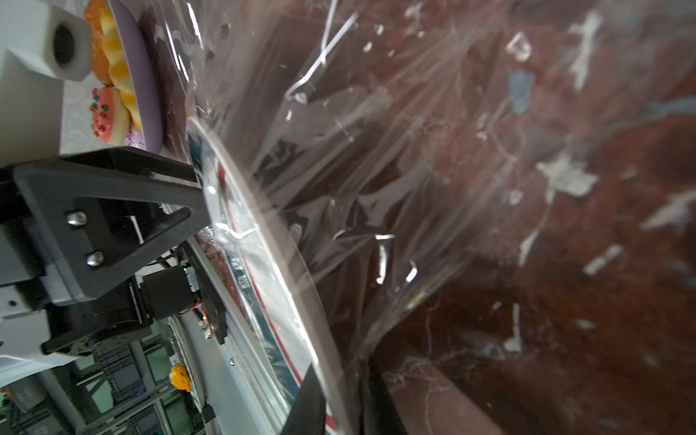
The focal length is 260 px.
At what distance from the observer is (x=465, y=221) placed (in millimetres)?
77

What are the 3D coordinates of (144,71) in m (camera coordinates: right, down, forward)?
(-0.238, -0.159, 0.293)

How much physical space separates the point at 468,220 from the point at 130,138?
43.7 centimetres

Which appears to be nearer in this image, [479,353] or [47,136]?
[479,353]

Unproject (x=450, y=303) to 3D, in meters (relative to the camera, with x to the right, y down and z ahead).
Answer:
(0.034, 0.027, 0.087)

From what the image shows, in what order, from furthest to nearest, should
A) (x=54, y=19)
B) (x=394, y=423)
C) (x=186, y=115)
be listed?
(x=186, y=115)
(x=54, y=19)
(x=394, y=423)

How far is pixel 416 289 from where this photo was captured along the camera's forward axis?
0.10m

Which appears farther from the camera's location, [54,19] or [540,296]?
[54,19]

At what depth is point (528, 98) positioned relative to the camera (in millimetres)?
60

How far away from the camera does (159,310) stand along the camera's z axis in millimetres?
342

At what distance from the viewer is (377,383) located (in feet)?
0.25

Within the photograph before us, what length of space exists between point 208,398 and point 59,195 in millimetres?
725

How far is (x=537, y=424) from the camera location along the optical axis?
0.07 metres

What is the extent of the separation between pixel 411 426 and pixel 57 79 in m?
0.25

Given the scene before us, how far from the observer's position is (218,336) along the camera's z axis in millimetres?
338

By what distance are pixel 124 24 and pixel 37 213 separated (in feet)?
0.93

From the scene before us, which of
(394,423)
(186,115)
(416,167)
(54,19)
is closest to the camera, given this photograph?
(394,423)

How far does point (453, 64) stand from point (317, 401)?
0.09 metres

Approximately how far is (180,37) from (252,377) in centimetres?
32.9

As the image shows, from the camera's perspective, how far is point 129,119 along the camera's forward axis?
330 millimetres

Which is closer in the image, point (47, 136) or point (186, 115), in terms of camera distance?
point (47, 136)

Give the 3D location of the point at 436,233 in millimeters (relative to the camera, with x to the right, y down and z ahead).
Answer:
(28, 5, 85)

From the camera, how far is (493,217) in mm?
71
